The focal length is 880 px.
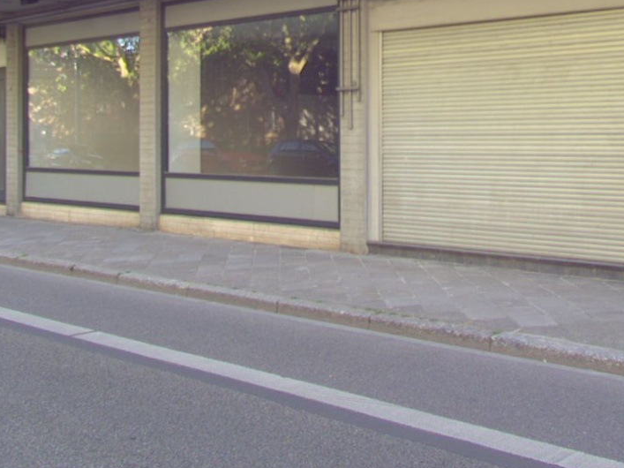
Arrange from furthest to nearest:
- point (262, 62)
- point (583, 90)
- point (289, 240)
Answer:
1. point (262, 62)
2. point (289, 240)
3. point (583, 90)

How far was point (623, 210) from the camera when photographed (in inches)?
332

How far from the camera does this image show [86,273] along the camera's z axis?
10.3 meters

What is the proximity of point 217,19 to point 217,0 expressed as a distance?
10.4 inches

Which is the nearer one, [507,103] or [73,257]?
[507,103]

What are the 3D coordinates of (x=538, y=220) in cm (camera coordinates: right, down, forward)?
(233, -14, 904)

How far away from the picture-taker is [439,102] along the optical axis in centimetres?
973

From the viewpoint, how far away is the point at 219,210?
40.6 feet

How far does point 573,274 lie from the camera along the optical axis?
877 centimetres

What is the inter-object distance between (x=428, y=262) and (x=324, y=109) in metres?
12.3

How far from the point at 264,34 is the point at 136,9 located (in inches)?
79.6

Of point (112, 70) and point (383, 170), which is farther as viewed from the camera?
point (112, 70)

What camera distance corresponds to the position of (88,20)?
1405cm

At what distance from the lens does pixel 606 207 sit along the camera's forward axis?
28.0ft

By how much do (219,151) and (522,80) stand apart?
36.5ft

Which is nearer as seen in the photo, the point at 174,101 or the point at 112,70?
the point at 174,101

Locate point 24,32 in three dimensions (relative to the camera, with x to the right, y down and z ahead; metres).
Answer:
(-5.13, -3.50, 15.48)

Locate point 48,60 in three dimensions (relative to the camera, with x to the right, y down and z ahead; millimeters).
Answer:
(-4828, -3090, 15994)

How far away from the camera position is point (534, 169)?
29.7 ft

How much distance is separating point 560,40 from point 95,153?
418 inches

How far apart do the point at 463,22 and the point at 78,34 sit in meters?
7.51

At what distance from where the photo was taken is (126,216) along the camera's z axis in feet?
45.1

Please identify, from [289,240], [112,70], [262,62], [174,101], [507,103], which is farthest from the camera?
[262,62]
